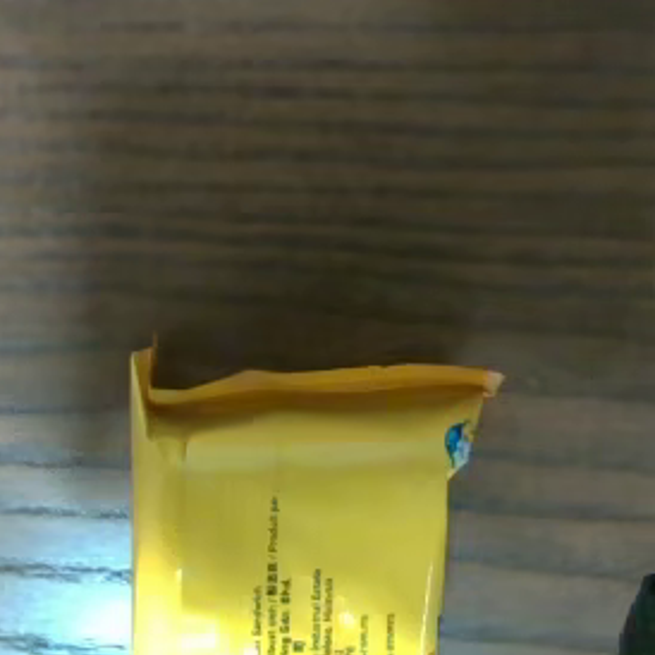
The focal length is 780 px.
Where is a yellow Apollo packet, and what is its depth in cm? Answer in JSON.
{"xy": [292, 464], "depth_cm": 12.0}
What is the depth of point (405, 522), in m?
0.119
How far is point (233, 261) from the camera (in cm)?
14.3
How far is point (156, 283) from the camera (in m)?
0.144
